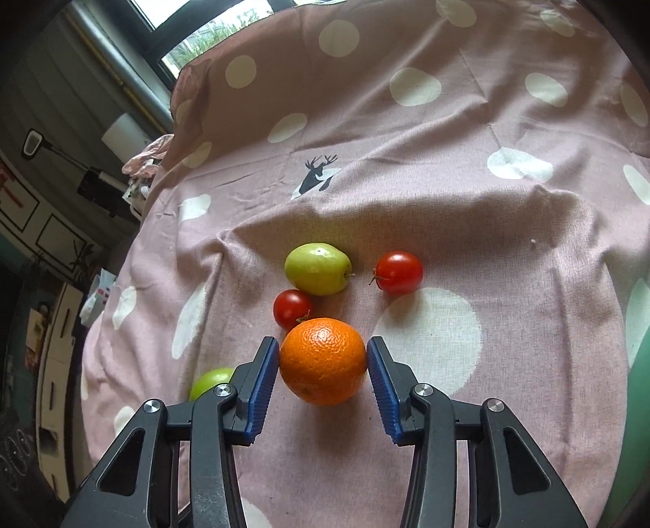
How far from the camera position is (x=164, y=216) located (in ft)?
1.122

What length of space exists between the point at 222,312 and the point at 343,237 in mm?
107

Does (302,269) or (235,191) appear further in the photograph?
(235,191)

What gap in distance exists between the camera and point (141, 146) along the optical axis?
2.309 feet

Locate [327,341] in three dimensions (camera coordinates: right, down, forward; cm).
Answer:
(0.2, 2.8, 10.7)

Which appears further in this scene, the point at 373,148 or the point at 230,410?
the point at 373,148

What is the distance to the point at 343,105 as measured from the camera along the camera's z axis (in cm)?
27.6

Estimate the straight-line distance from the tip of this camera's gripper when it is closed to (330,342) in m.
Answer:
0.024

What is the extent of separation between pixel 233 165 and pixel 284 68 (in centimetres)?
19.2

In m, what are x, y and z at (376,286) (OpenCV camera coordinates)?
(0.034, 0.005, 0.163)

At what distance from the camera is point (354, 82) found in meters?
0.275

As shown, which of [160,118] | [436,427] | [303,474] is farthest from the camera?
[160,118]

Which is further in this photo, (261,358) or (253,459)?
(253,459)

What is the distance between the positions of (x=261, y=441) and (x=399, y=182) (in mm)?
207

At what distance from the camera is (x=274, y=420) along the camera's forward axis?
143 millimetres

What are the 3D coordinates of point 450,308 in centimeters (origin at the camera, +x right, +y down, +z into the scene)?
(7.6, 1.8, 13.6)

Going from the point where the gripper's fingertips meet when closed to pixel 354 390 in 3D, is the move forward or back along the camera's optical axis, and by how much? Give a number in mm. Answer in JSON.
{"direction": "back", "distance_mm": 19}

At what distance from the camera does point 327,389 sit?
0.103 m

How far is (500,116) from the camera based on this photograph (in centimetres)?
18.2

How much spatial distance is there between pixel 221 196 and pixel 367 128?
20.2 cm

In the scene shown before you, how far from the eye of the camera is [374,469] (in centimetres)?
10.7

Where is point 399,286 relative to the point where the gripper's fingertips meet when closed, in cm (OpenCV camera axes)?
(4.2, -3.2, 1.2)

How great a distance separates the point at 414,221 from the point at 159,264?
30.7cm

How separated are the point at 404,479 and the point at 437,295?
0.111 meters

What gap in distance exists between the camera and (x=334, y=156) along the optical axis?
0.248m

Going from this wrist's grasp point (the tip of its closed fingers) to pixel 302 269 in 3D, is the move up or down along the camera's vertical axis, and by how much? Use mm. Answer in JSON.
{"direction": "up", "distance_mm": 42}

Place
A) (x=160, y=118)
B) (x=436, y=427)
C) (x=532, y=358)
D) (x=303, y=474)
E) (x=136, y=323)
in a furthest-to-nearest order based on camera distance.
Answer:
1. (x=160, y=118)
2. (x=136, y=323)
3. (x=303, y=474)
4. (x=532, y=358)
5. (x=436, y=427)
